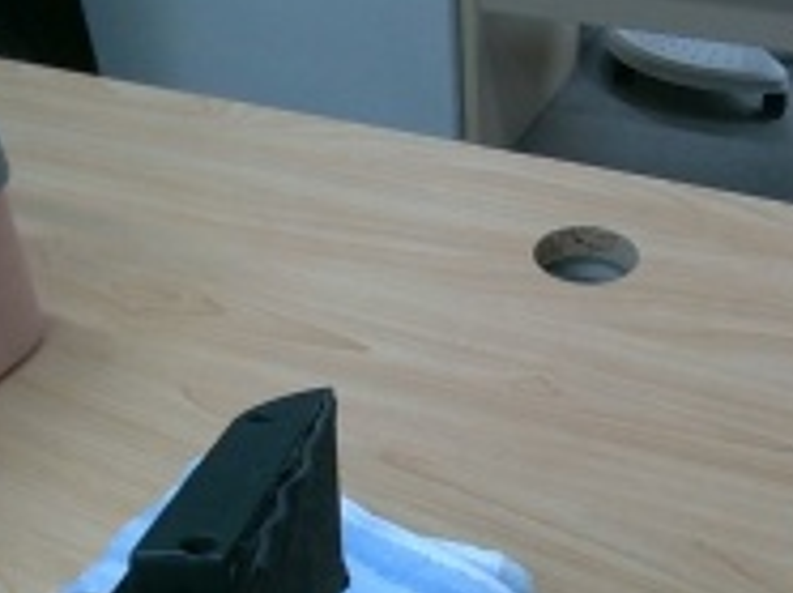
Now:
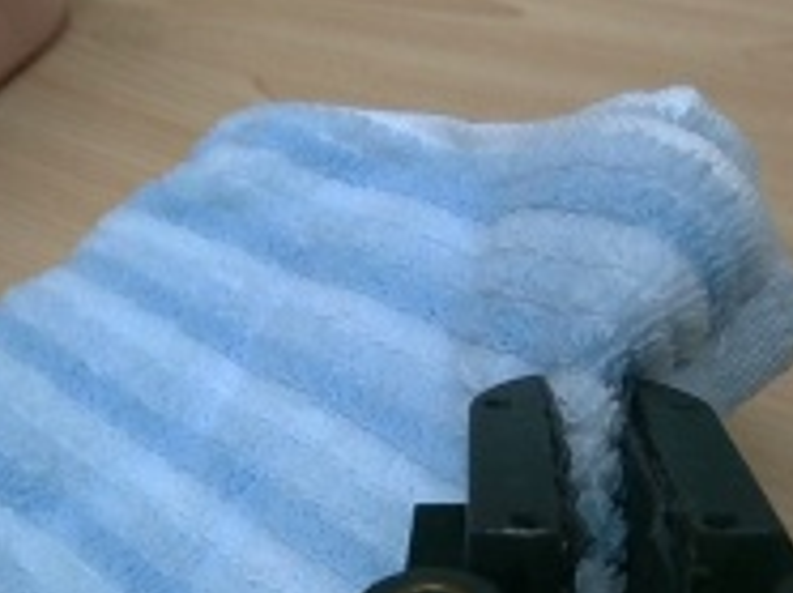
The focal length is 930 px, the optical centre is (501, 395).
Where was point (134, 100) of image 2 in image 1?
[94, 400]
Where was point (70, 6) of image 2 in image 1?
[46, 327]
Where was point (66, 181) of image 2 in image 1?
[45, 458]
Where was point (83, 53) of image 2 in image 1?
[54, 362]
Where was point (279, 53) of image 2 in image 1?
[200, 370]
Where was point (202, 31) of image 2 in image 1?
[144, 351]
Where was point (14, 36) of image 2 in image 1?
[8, 352]
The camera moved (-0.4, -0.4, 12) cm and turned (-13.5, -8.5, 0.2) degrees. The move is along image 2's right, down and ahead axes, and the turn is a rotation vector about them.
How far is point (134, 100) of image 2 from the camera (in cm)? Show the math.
In image 1: (94, 400)
Lens distortion: small
Corrected for the turn = (94, 400) rotated by (13.5, 8.5, -0.2) degrees = (241, 183)
Parallax in x = 241 − 134 = 107 px
Pixels from centre = 241 − 501 = -260 px
Depth = (focal length × move right − pixels from centre × move ahead) / parallax = (930 × (-0.4) − (-260) × 12) / 107 = (-372 − (-3120)) / 107 = 2748 / 107 = 25.7 cm
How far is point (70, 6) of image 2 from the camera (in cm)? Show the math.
In image 1: (46, 327)
Lens distortion: small
Corrected for the turn = (46, 327) rotated by (13.5, 8.5, -0.2) degrees = (190, 111)
Parallax in x = 190 − 70 = 120 px
Pixels from centre = 190 − 501 = -311 px
Depth = (focal length × move right − pixels from centre × move ahead) / parallax = (930 × (-0.4) − (-311) × 12) / 120 = (-372 − (-3732)) / 120 = 3360 / 120 = 28.0 cm
